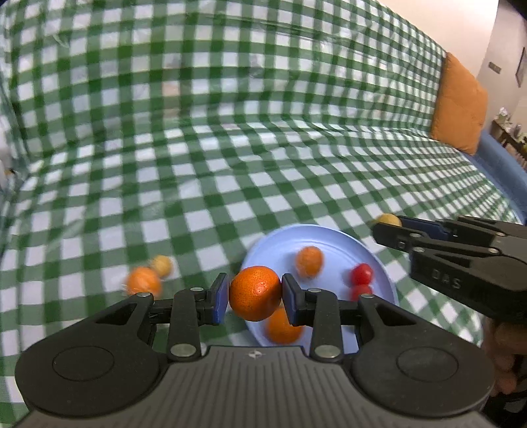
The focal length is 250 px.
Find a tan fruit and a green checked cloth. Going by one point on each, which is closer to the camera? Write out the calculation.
Tan fruit: pixel (161, 265), depth ≈ 26.0 cm
Green checked cloth: pixel (231, 165), depth ≈ 42.5 cm
Comparison: 26.0 < 42.5
Closer: tan fruit
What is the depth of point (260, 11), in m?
0.384
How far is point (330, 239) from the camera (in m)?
0.332
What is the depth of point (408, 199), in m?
0.462
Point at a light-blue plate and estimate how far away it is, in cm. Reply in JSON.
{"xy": [333, 237], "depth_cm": 33.1}
